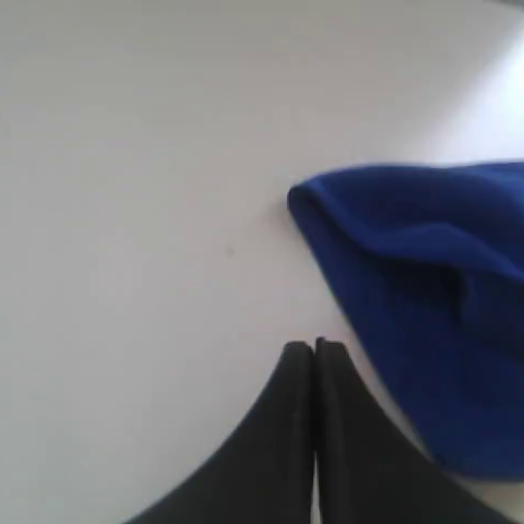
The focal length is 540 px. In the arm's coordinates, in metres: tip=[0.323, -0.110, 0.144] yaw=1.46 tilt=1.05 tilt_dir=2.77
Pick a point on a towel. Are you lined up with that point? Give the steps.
Towel: pixel (483, 317)
Going straight down, the gripper lands at: (180, 490)
Gap right in the picture ~ 0.129 m
Gap up in the picture ~ 0.082 m
Picture right, in the arm's axes = (cos(yaw), sin(yaw)) = (cos(1.46), sin(1.46)) = (0.111, 0.994)
Picture up, in the arm's axes = (-sin(yaw), cos(yaw)) = (-0.994, 0.111)
Move = gap right * picture right + gap up * picture up = 0.129 * (0.111, 0.994) + 0.082 * (-0.994, 0.111) = (-0.067, 0.137) m
New position = tip + move = (0.323, -0.110) + (-0.067, 0.137) = (0.256, 0.027) m
Length of the move = sqrt((-0.067)**2 + 0.137**2) = 0.153 m
Lined up (within 0.02 m)? 0.153 >= 0.02, so no
